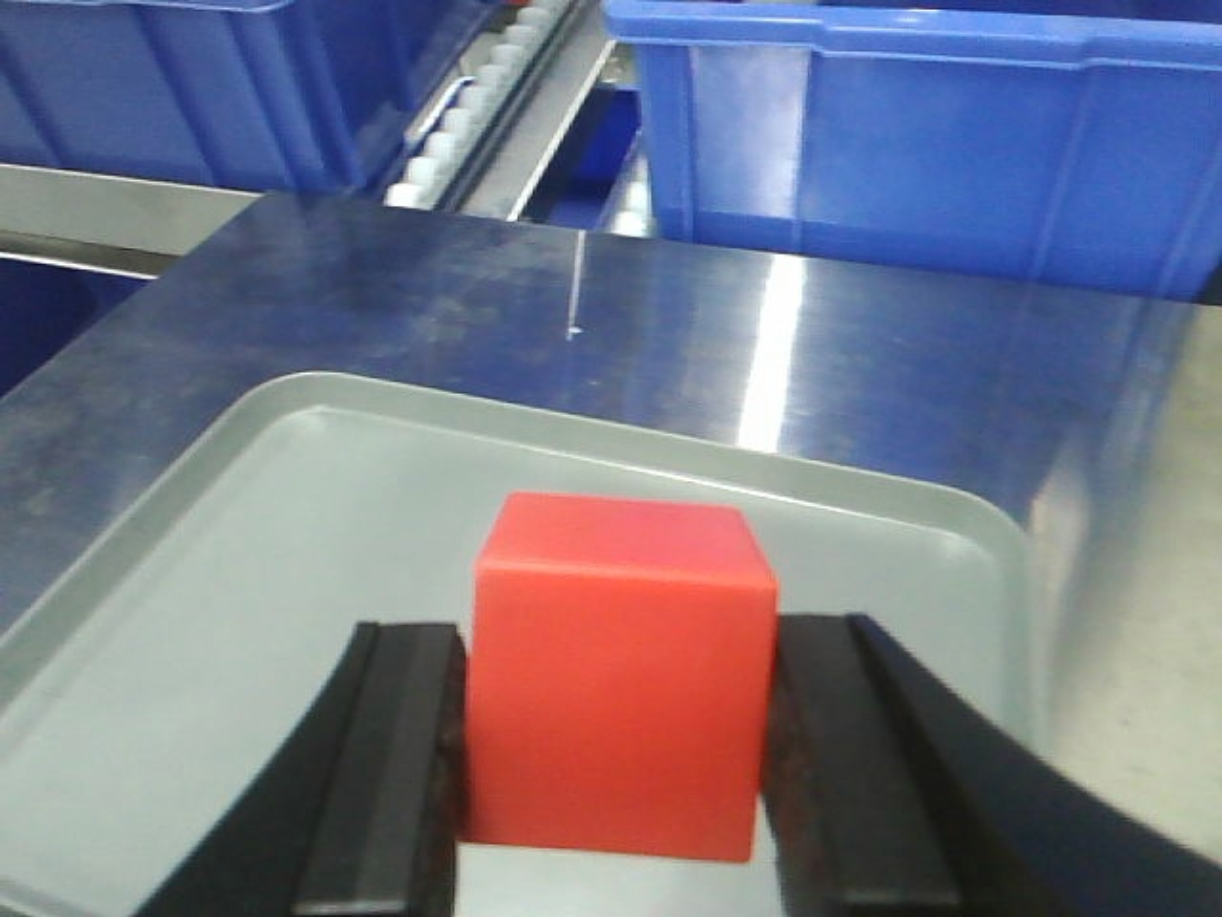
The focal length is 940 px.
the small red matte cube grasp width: 3 centimetres
